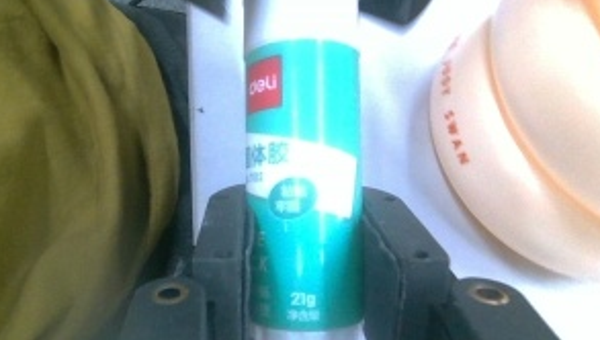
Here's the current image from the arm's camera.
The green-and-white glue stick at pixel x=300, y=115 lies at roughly 0.08 m from the camera.
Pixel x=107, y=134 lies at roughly 0.21 m from the camera.
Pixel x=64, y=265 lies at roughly 0.18 m from the camera.
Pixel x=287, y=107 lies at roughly 0.08 m from the camera.
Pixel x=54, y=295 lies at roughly 0.17 m from the camera.
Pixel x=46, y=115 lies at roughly 0.19 m from the camera.
